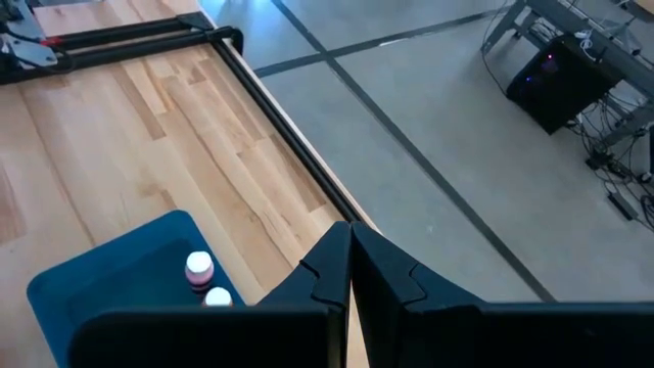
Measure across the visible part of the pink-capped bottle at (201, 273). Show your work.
Physical size ≈ 3.2 cm
Edge pixels: (185, 273), (213, 273)
Apparent size = 213 - 185 = 28 px
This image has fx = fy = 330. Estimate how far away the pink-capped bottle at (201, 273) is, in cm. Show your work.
Depth = focal length · physical size / apparent size = 330 · 3.2 / 28 = 37.7 cm
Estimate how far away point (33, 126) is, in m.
0.53
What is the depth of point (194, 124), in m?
0.61
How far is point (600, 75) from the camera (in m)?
2.09
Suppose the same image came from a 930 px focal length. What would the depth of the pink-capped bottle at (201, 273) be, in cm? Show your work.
Depth = focal length · physical size / apparent size = 930 · 3.2 / 28 = 106.3 cm
